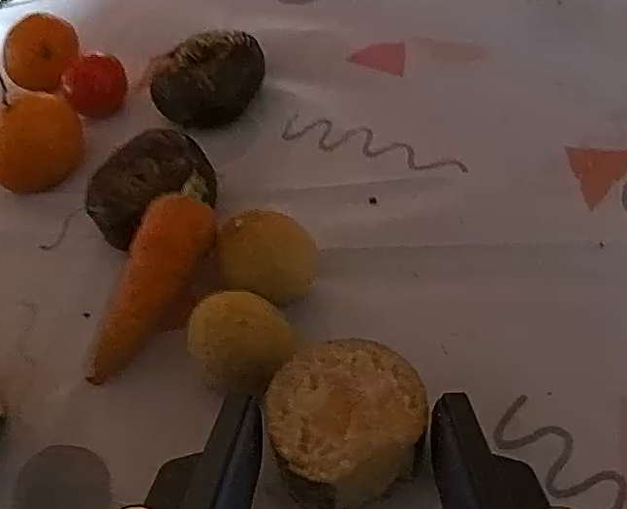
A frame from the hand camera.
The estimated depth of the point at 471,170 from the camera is 17.7 cm.
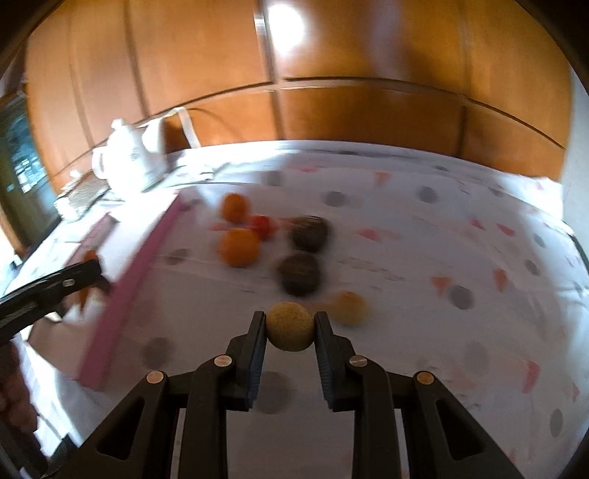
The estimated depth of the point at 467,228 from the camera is 23.4 cm.
